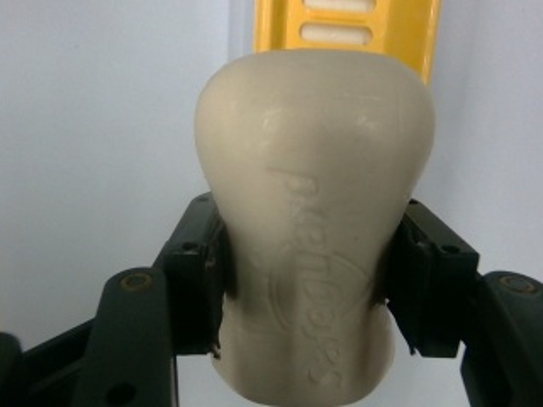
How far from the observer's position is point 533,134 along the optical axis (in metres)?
0.247

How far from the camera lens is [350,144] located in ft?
0.237

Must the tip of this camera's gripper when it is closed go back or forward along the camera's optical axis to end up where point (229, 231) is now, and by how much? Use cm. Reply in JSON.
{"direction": "back", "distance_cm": 2.9}

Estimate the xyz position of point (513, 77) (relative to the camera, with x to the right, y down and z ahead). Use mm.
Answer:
(154, -81, 236)

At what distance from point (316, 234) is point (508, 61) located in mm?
230

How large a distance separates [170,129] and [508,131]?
0.218 m

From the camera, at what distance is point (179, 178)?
0.228m

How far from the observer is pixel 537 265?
271mm

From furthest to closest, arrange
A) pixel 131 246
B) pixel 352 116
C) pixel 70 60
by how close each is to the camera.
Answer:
pixel 131 246 > pixel 70 60 > pixel 352 116

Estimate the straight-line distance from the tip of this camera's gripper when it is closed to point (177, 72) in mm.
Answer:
144

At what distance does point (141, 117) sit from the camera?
217 millimetres

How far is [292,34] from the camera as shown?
203mm

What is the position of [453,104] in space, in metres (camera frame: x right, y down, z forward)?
(0.116, -0.063, 0.236)

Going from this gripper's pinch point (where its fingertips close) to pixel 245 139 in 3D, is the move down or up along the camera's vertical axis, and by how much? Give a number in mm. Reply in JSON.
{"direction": "up", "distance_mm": 19}

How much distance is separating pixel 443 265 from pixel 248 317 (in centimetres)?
4.4

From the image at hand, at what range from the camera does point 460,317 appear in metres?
0.075

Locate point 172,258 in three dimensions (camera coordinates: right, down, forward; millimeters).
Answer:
(-19, 11, 71)

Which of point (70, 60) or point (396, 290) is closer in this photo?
point (396, 290)

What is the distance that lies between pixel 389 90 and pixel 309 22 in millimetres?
153

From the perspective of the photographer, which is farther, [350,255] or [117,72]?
[117,72]

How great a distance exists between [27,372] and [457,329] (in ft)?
0.258

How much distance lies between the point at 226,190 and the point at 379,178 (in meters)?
0.032

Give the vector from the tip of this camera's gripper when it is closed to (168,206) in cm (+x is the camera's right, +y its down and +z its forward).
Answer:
(-7.2, -0.5, 11.8)

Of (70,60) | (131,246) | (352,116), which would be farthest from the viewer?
(131,246)

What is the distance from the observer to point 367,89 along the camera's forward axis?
73mm

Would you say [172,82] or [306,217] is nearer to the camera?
[306,217]

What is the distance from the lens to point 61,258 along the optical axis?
231mm
